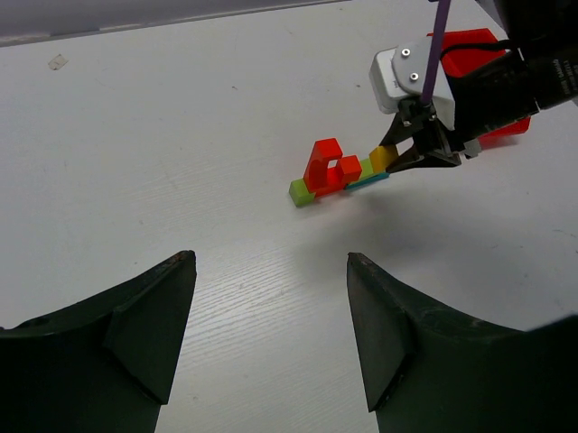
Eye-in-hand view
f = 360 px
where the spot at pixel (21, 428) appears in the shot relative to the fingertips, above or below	below
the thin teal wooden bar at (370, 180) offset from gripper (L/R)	0.13 m right
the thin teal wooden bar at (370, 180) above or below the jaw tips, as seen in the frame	above
